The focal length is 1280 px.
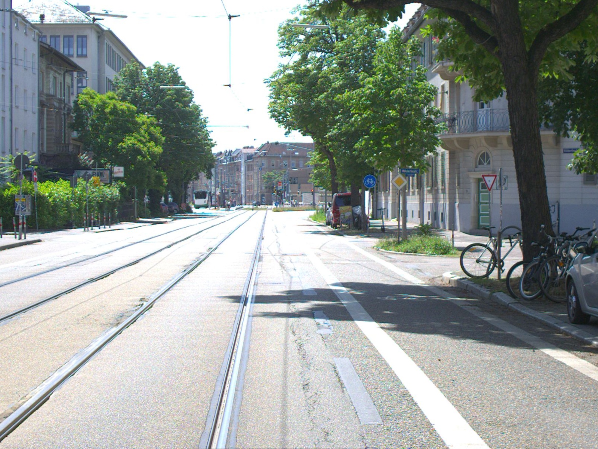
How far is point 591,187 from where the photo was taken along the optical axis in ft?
180

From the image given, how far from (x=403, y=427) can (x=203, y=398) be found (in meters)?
1.80

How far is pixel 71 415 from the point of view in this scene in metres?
8.74

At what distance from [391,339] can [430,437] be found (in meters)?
5.49

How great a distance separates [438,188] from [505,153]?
527 inches

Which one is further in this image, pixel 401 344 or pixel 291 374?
pixel 401 344

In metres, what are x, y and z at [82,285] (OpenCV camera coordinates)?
(-3.60, 1.01, 21.22)

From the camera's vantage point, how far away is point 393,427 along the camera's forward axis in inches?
331

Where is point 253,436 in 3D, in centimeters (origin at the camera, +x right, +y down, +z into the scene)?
(-28, 132, 806)

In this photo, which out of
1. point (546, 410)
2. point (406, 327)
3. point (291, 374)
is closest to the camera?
point (546, 410)

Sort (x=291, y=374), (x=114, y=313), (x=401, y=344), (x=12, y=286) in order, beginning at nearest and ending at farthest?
(x=291, y=374) → (x=401, y=344) → (x=114, y=313) → (x=12, y=286)

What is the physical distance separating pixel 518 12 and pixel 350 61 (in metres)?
41.2

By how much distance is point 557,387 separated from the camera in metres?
10.5

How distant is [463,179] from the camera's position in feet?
202

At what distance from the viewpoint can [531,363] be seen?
470 inches

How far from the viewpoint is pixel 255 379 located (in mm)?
10702

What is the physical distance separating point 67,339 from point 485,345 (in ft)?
14.1

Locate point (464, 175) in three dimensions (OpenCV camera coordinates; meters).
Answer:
(7.92, -2.33, 61.54)

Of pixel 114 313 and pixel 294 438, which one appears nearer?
pixel 294 438

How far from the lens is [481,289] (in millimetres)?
21577

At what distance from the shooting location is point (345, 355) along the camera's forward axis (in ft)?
38.7

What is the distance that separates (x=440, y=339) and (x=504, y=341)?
704 millimetres

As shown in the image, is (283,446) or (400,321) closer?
(283,446)
